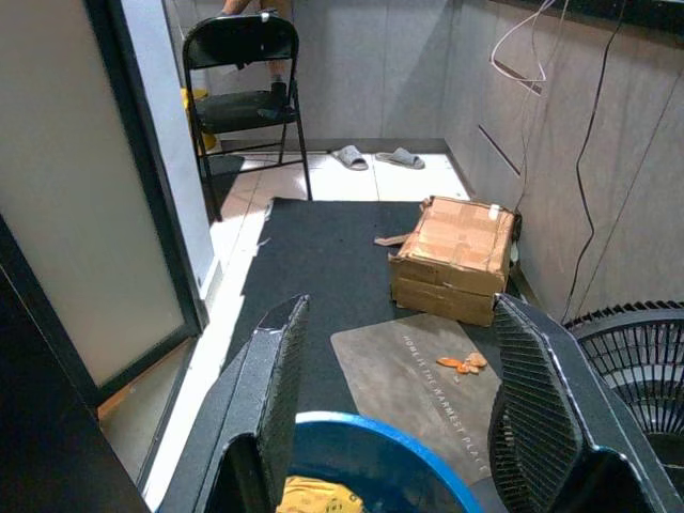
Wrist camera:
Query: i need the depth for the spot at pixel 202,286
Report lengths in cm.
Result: 118.4 centimetres
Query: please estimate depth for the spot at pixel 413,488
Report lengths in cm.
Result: 43.5 centimetres
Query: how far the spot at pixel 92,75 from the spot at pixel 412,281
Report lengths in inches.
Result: 33.5 inches
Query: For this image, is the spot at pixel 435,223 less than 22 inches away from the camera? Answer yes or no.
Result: no
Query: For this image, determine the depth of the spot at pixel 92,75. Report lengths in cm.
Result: 78.4 centimetres
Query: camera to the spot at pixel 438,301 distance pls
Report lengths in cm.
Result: 119.4 centimetres
